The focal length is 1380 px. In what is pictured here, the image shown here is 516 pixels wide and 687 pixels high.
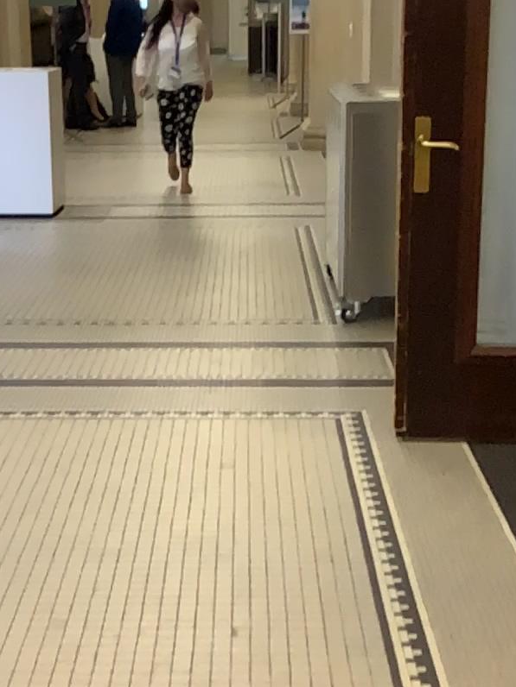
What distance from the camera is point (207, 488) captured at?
13.7 feet

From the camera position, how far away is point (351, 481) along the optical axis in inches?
166

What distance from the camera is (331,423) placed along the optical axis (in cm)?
476

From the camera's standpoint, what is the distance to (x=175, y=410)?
4.93 metres

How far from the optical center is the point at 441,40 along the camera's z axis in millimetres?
4292

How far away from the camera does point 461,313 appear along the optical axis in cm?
453

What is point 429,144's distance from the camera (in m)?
4.39
